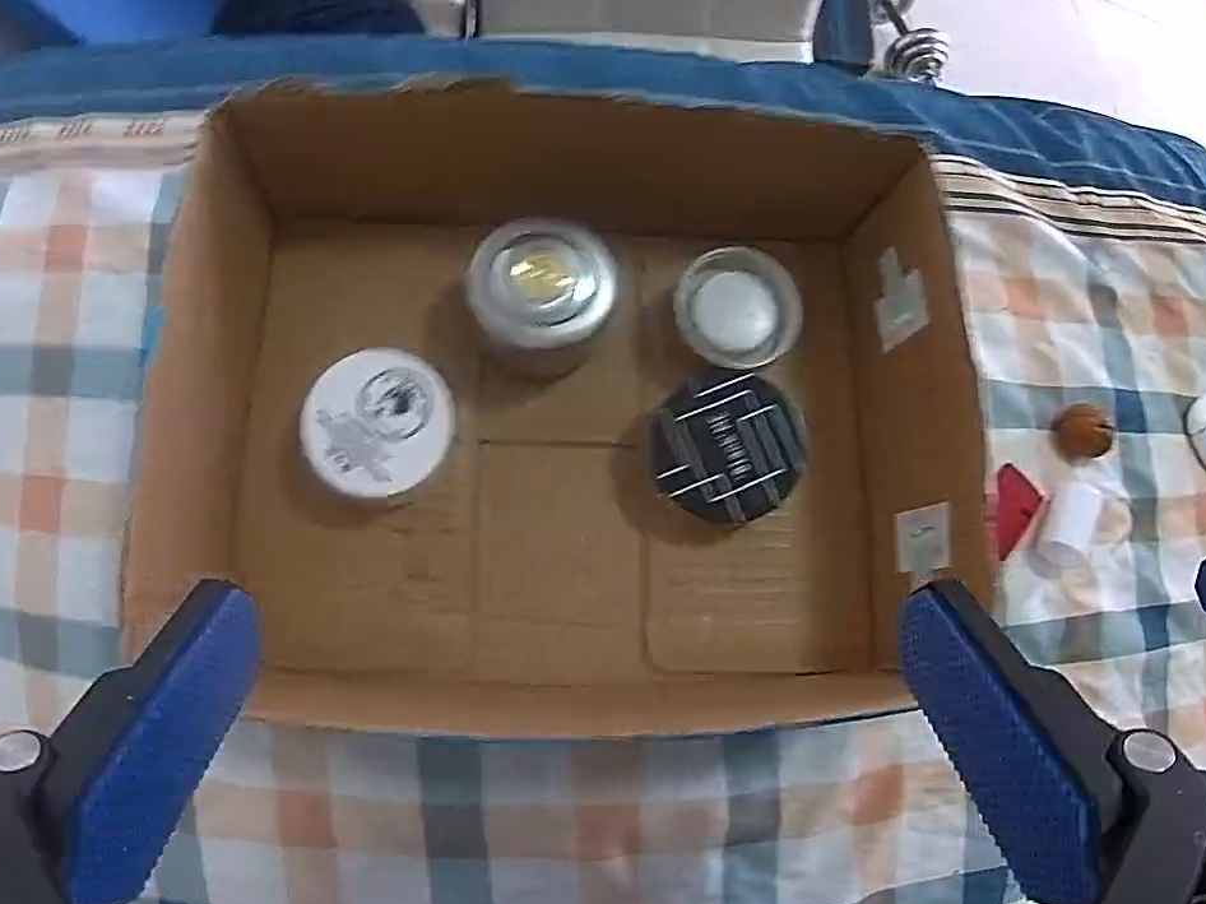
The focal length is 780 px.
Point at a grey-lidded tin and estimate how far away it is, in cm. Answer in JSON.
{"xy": [738, 307], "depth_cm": 38.8}
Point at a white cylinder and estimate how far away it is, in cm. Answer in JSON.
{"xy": [1070, 524], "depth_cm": 38.1}
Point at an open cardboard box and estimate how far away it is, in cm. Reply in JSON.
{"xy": [190, 384], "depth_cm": 30.2}
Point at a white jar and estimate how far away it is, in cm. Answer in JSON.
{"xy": [377, 425], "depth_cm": 33.7}
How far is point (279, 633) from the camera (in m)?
0.339
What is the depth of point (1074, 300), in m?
0.447
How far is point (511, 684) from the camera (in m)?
0.345
